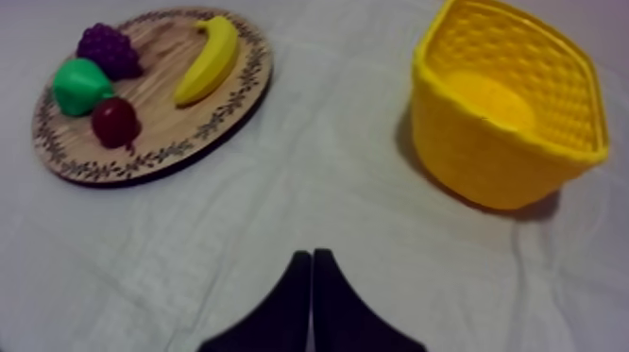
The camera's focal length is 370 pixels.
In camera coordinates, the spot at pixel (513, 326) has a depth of 24.7 centimetres.
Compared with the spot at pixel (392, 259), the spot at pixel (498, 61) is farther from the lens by 10.8 centimetres.
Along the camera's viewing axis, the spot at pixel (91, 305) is 24.1 centimetres out.
